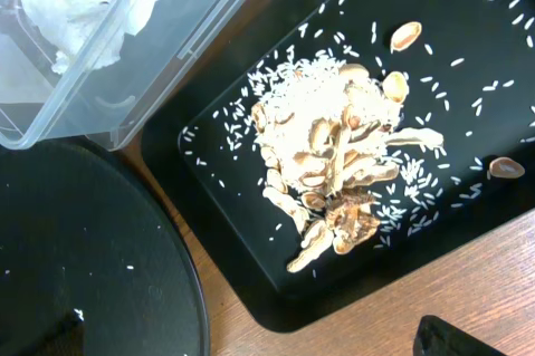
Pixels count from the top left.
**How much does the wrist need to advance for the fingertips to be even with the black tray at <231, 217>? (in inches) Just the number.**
7.7

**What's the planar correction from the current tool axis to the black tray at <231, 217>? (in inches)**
left by 0.5, down by 2.6

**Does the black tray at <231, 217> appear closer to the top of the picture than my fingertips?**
yes

